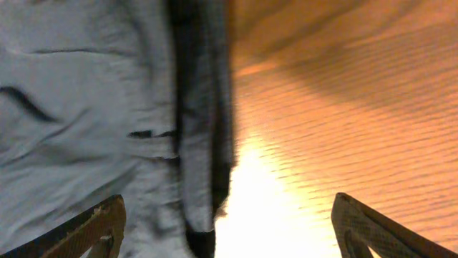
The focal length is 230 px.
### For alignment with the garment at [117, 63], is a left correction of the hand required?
Yes.

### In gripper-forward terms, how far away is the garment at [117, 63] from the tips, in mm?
112mm.

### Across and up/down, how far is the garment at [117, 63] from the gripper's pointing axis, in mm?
86mm to the left and 42mm up.

